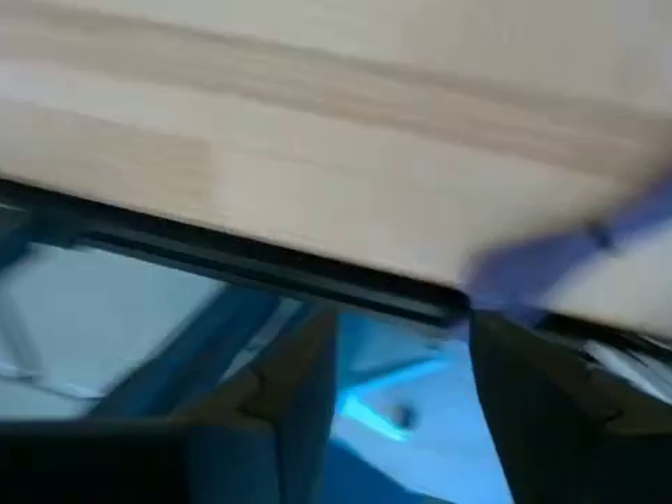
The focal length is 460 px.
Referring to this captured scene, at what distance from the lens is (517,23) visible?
0.149 meters

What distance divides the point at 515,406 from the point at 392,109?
129mm

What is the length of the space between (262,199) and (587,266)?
151 mm

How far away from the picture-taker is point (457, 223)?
198 mm

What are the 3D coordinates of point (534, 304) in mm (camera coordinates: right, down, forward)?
(89, 23, 198)

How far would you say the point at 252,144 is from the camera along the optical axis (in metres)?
0.206

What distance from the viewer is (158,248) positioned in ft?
0.840

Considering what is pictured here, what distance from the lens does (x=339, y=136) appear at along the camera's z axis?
191mm

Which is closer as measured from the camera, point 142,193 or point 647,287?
point 647,287

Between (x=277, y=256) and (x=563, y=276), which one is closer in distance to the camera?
(x=563, y=276)

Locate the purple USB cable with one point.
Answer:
(662,198)

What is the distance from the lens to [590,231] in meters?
0.178

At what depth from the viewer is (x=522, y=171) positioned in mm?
177

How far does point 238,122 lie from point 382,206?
7.3 centimetres

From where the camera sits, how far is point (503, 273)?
0.656 feet

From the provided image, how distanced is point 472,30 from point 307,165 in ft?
0.285

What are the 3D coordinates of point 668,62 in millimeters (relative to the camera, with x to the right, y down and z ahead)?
(110, -63, 142)

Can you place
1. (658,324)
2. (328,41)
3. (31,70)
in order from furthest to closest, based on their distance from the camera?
(31,70)
(658,324)
(328,41)
